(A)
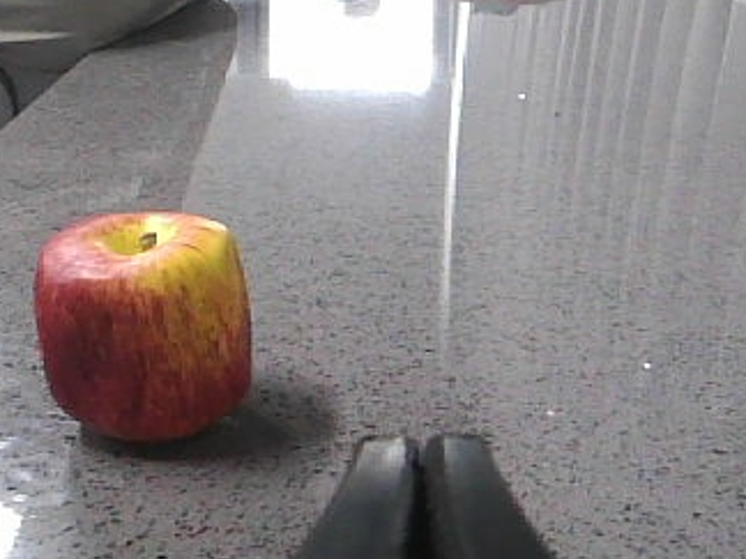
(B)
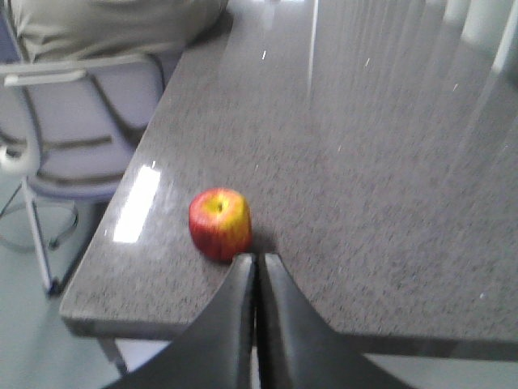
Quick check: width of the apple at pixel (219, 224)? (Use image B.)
65 millimeters wide.

